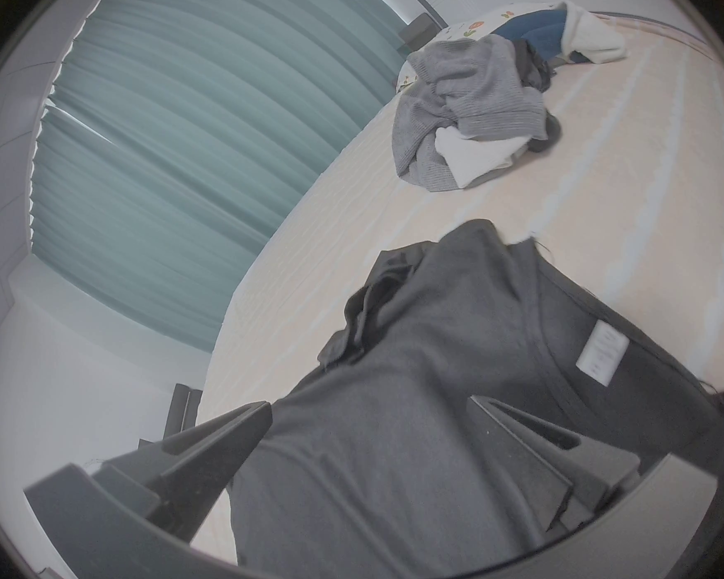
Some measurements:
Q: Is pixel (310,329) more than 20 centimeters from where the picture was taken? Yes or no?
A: Yes
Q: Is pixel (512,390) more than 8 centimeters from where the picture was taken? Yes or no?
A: Yes
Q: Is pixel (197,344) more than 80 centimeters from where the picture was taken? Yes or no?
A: Yes
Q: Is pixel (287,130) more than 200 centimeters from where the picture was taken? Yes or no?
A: No
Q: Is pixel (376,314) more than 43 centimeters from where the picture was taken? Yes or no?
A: No
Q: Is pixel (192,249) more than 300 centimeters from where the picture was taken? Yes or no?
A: No
